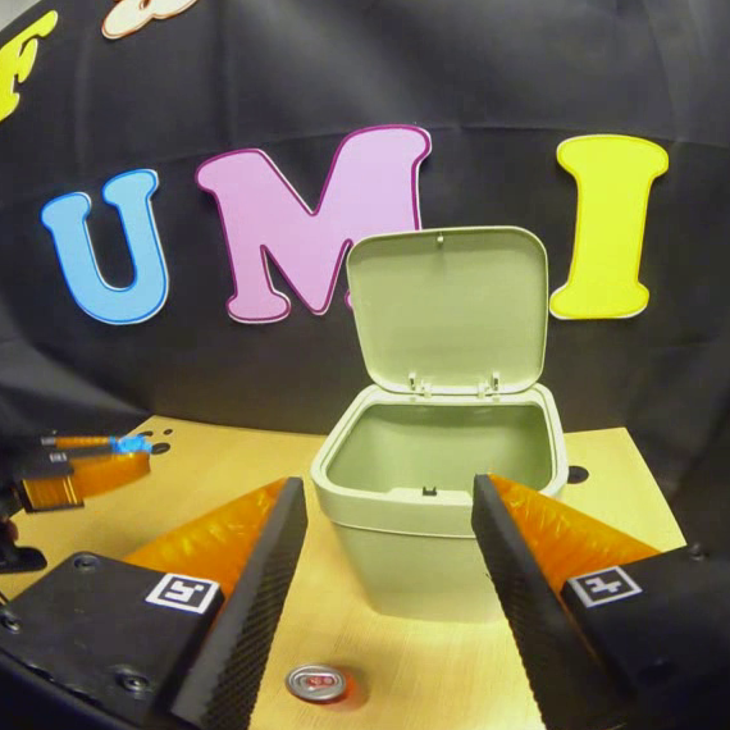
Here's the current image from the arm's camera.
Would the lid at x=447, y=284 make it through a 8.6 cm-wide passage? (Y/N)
N.
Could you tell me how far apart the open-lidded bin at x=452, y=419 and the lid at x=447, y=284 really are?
17.0 cm.
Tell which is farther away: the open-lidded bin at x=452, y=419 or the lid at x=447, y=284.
The open-lidded bin.
